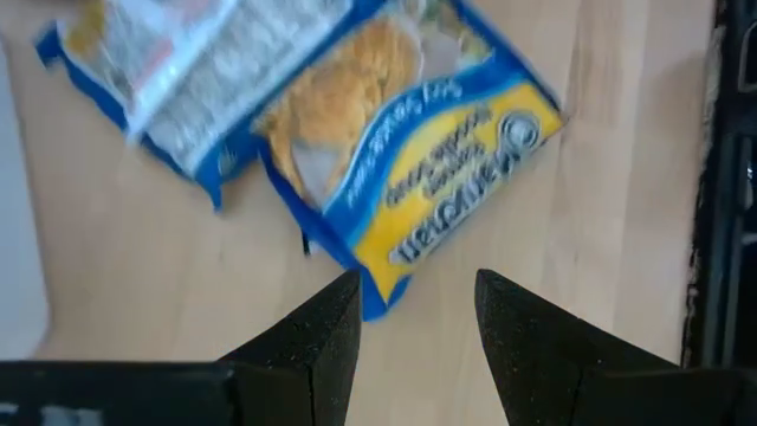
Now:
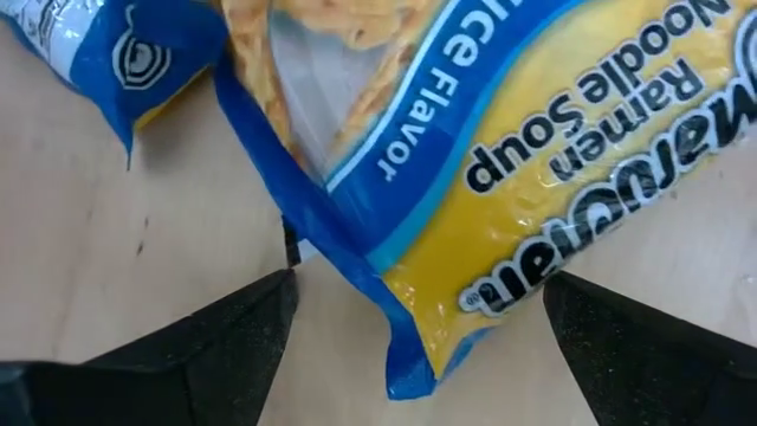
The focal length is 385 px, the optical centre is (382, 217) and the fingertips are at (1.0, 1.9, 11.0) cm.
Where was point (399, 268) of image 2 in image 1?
[358, 246]
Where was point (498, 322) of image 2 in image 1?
[411, 270]
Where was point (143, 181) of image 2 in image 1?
[219, 223]
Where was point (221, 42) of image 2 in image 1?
[267, 152]
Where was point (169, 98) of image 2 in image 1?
[235, 178]
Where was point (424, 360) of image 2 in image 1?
[377, 291]
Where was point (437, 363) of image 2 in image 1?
[384, 295]
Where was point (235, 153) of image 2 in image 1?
[269, 203]
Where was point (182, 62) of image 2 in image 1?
[242, 161]
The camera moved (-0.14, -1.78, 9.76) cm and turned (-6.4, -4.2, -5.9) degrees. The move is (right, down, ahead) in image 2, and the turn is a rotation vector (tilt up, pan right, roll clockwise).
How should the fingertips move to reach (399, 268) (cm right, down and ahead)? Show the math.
Match in image 1: (358, 246)
Lens distortion: small
With the camera's turn undone = (358, 246) rotated by (6.4, 4.2, 5.9) degrees = (386, 202)
Shift in y = 202 − 268 = -66 px
Pixels from centre = 202 − 217 = -15 px
Depth = (focal length × move down − pixels from centre × move ahead) ÷ shift = (385 × (-1.78) − (-15) × 9.76) ÷ (-66) = (-685.3 − (-146.4)) ÷ (-66) = -538.9 ÷ (-66) = 8.2 cm
Right of the camera = (x − centre x) × depth ÷ focal length = (399 − 382) × 8.2 ÷ 385 = 0.4 cm
Down from the camera = (y − centre y) × depth ÷ focal length = (268 − 217) × 8.2 ÷ 385 = 1.1 cm
From the fingertips = (right, down, depth) − fingertips = (0.4, 1.1, 8.2) − (1.0, 1.9, 11.0) = (-0.6, -0.8, -2.8) cm
Between the fingers? maybe
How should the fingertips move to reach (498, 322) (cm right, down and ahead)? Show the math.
Match in image 1: (411, 270)
Lens distortion: small
With the camera's turn undone = (411, 270) rotated by (6.4, 4.2, 5.9) degrees = (436, 231)
Shift in y = 231 − 322 = -91 px
Pixels from centre = 231 − 217 = 14 px
Depth = (focal length × move down − pixels from centre × move ahead) ÷ shift = (385 × (-1.78) − 14 × 9.76) ÷ (-91) = (-685.3 − 136.64) ÷ (-91) = -821.94 ÷ (-91) = 9.0 cm
Right of the camera = (x − centre x) × depth ÷ focal length = (498 − 382) × 9.0 ÷ 385 = 2.7 cm
Down from the camera = (y − centre y) × depth ÷ focal length = (322 − 217) × 9.0 ÷ 385 = 2.5 cm
From the fingertips = (right, down, depth) − fingertips = (2.7, 2.5, 9.0) − (1.0, 1.9, 11.0) = (1.7, 0.6, -2.0) cm
Between the fingers? yes
